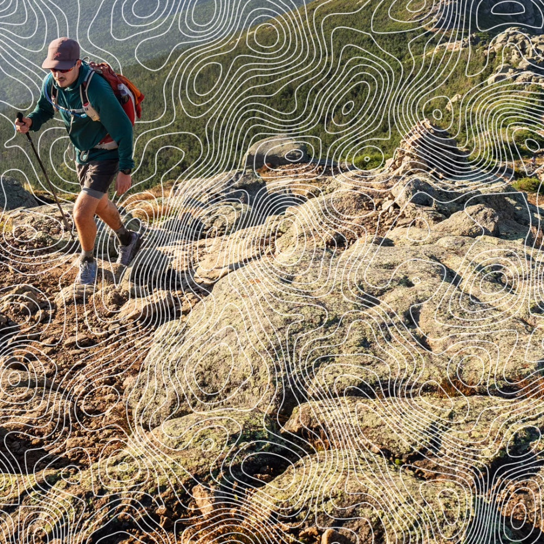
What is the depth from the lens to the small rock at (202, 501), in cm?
369.7
